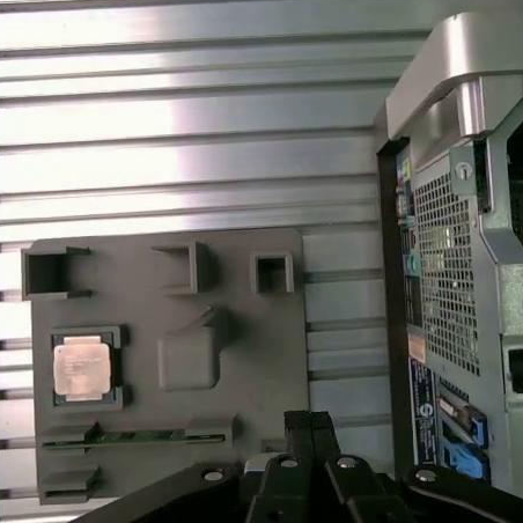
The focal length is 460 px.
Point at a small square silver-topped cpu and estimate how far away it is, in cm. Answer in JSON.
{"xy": [81, 355], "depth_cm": 35.0}
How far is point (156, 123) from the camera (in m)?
0.379
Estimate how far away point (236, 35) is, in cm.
38.2
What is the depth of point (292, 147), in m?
0.380
